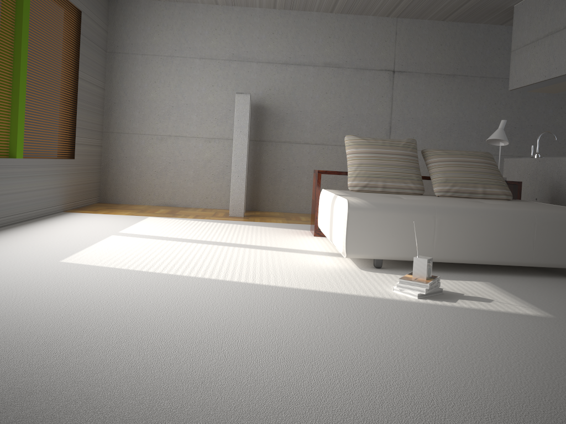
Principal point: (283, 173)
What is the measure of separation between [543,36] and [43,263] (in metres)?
6.03

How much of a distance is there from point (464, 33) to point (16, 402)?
778cm

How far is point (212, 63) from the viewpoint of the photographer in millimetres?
7533

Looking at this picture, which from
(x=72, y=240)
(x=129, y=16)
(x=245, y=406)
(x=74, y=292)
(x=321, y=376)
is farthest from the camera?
(x=129, y=16)

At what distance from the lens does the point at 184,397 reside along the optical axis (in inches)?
61.7

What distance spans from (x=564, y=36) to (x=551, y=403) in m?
5.17

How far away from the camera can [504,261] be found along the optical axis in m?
3.72

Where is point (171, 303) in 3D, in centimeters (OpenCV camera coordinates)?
(-59, 69, 256)

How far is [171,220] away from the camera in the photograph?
594cm

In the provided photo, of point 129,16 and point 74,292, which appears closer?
point 74,292

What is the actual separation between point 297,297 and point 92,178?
5.22m

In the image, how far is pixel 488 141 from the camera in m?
5.63

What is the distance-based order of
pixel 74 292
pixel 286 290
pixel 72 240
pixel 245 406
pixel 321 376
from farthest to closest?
pixel 72 240 → pixel 286 290 → pixel 74 292 → pixel 321 376 → pixel 245 406

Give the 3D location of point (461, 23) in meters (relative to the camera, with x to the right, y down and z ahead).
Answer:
(2.81, -2.36, 7.69)

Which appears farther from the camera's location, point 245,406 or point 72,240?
point 72,240

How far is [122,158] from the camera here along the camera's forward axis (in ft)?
24.6

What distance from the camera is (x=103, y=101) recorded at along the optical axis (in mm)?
7412

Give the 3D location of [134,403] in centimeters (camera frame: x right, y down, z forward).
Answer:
(-46, 72, 151)

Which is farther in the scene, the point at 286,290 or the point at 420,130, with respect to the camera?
the point at 420,130

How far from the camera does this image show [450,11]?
722 cm

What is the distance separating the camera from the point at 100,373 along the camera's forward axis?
171 centimetres

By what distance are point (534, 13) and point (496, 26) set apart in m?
1.45

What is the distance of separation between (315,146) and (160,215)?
8.71ft
